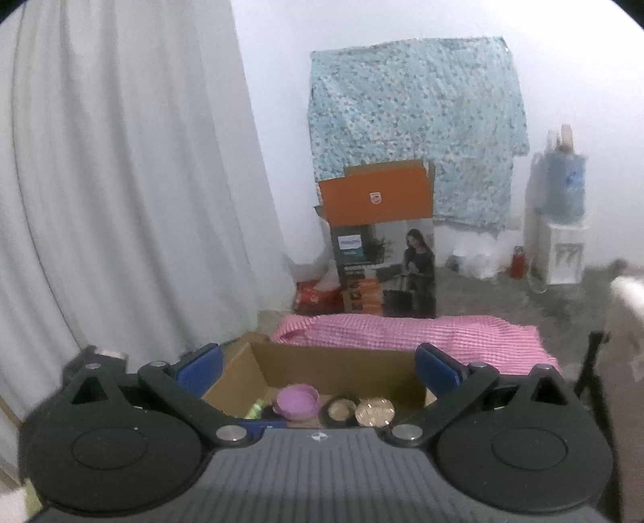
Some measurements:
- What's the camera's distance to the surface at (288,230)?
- 159 centimeters
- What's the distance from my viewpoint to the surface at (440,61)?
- 126 centimeters
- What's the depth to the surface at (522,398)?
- 6 centimeters
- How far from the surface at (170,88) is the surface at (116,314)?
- 103 centimeters
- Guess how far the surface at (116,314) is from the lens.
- 102 centimeters
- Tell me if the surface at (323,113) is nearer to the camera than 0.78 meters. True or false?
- False
